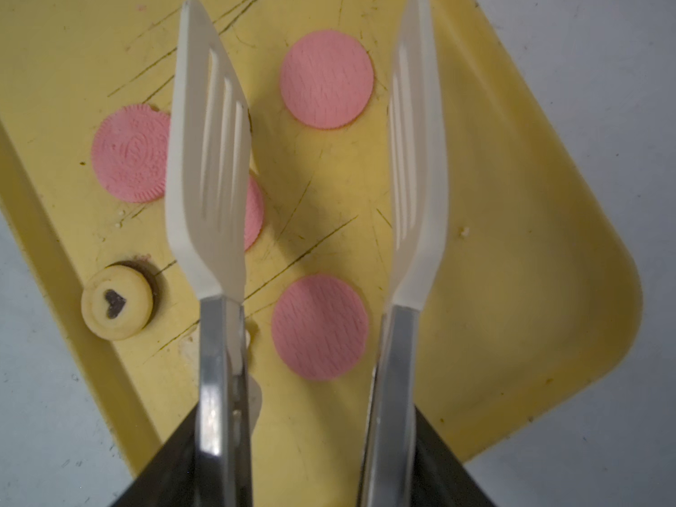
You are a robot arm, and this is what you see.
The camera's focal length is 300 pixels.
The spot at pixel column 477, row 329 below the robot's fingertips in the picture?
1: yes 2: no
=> 2: no
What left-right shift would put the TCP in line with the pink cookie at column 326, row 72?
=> Right: 0.9 centimetres.
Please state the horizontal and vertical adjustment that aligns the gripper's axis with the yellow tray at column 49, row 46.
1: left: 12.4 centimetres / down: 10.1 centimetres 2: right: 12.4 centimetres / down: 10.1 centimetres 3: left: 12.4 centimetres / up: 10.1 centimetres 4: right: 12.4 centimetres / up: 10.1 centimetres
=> 3: left: 12.4 centimetres / up: 10.1 centimetres
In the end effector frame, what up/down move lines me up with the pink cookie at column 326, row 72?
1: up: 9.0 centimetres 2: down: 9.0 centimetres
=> 1: up: 9.0 centimetres
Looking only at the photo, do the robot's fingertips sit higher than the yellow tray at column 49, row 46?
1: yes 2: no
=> 2: no
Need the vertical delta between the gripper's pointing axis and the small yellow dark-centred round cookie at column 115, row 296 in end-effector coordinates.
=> Up: 0.8 centimetres.
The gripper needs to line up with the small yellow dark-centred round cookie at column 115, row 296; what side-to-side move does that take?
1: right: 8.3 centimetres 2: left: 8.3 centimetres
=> 2: left: 8.3 centimetres
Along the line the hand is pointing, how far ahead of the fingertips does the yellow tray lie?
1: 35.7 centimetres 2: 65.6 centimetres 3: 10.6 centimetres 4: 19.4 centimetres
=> 3: 10.6 centimetres
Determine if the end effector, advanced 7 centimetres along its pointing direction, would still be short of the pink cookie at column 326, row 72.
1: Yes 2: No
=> 1: Yes
